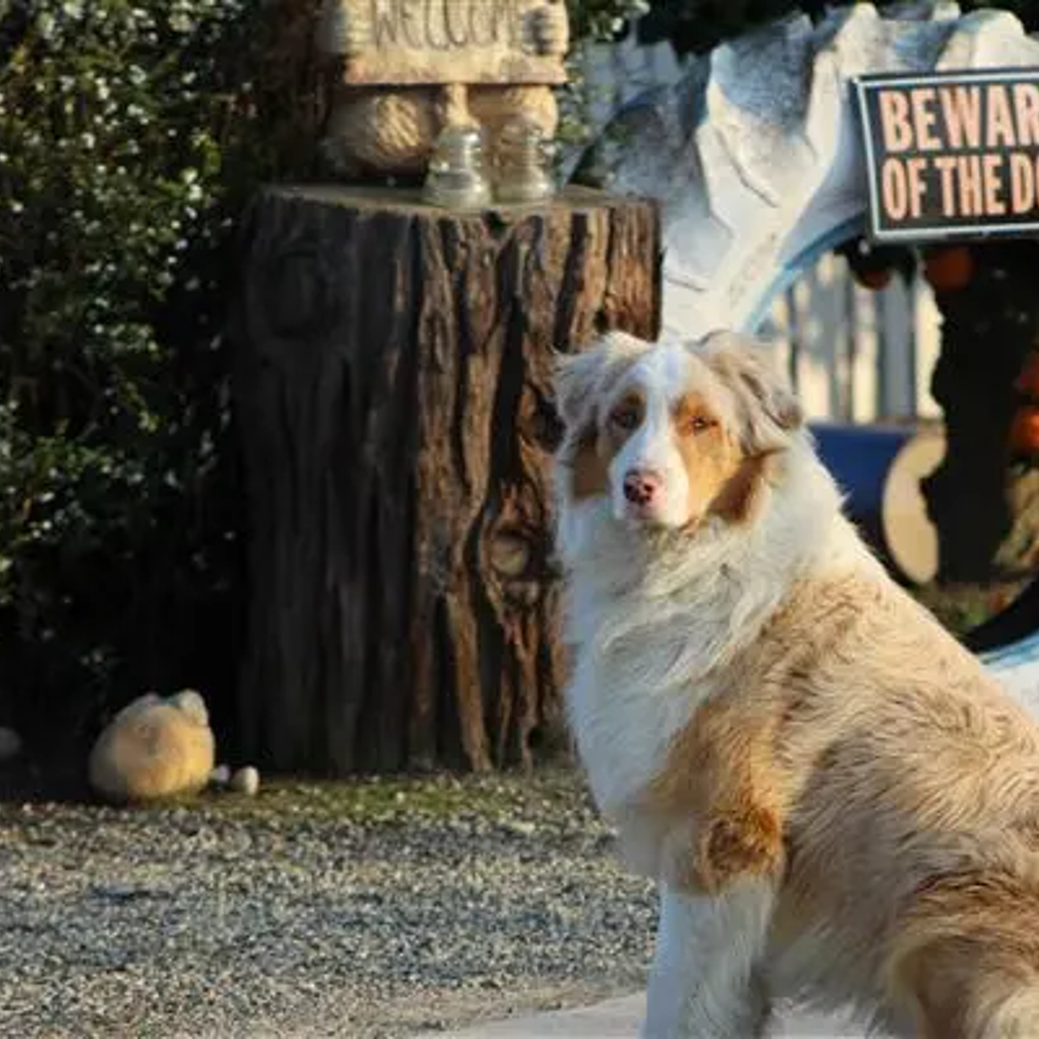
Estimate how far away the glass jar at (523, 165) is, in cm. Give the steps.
Endpoints: (522, 116), (522, 204)
True size ≈ 21.9 cm
Apparent size = 204 - 116 = 88 px
Focal length ≈ 5100 px
Depth = focal length · true size / apparent size = 5100 · 21.9 / 88 = 1269.2 cm
